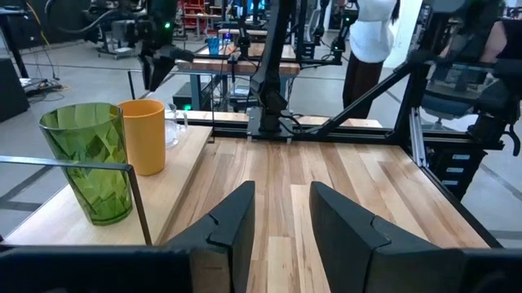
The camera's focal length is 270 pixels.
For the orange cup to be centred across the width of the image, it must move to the right.
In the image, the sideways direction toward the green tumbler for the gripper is left.
